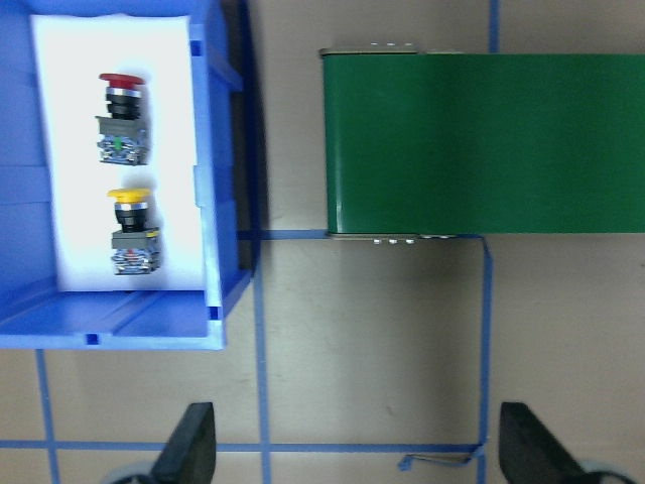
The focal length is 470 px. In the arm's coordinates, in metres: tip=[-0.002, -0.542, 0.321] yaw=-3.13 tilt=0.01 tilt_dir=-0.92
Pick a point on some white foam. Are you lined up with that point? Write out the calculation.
White foam: at (77, 47)
Going straight down, the gripper lands at: (342, 266)
Offset right in the image: about -0.240 m
Offset up in the image: about 0.215 m
Image right, in the arm's axes = (cos(yaw), sin(yaw)) = (cos(-3.13), sin(-3.13)) = (-1.000, -0.012)
Image up, in the arm's axes = (-sin(yaw), cos(yaw)) = (0.012, -1.000)
Move = offset right * image right + offset up * image up = -0.240 * (-1.000, -0.012) + 0.215 * (0.012, -1.000) = (0.243, -0.212) m
Goal = tip + move = (-0.002, -0.542) + (0.243, -0.212) = (0.241, -0.754) m
Distance to move = sqrt(0.243^2 + (-0.212)^2) = 0.322 m
Lined up (within 0.02 m)? 0.322 >= 0.02, so no
